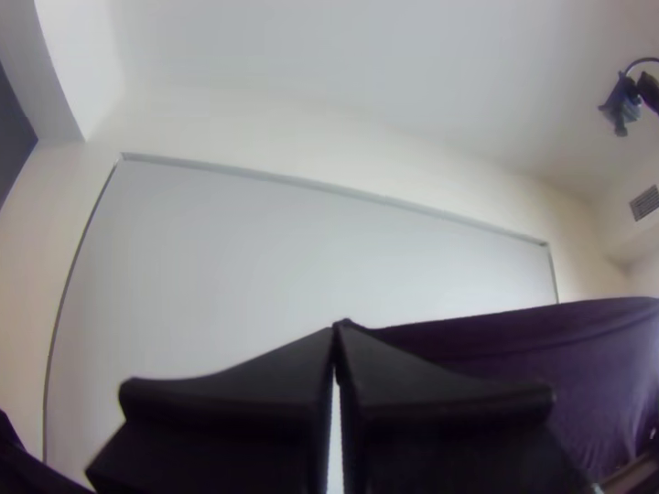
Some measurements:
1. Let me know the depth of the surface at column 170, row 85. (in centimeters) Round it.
The camera is 117 centimeters from the surface at column 170, row 85.
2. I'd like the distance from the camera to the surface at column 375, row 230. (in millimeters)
Looks like 1045 millimeters.
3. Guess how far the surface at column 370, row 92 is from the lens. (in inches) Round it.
Close to 45 inches.
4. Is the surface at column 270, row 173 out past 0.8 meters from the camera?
yes
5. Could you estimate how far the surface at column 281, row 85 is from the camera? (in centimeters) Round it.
Depth: 117 centimeters.
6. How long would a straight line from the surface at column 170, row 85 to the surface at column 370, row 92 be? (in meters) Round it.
Around 0.89 meters.
